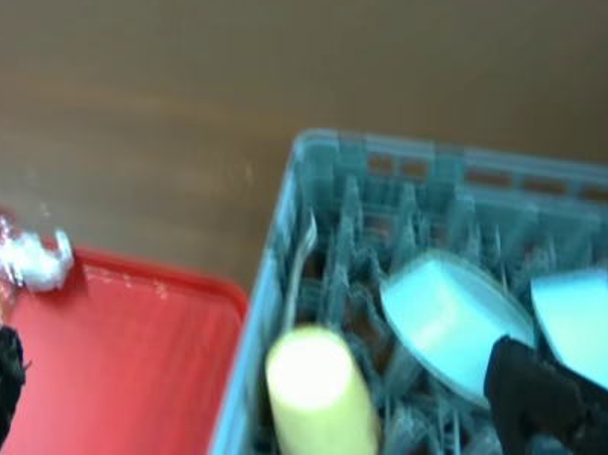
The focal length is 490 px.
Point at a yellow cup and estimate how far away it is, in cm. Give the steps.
Position in the image: (326, 419)
Opposite edges: (272, 402), (365, 384)
Apparent size = √((365 − 272)² + (402 − 384)²) = 95 px
Real size ≈ 6.3 cm
Distance from the camera = focal length × real size / apparent size = 490 × 6.3 / 95 = 32.5 cm
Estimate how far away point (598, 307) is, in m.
0.328
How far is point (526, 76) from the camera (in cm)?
57.5
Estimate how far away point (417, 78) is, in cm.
61.5
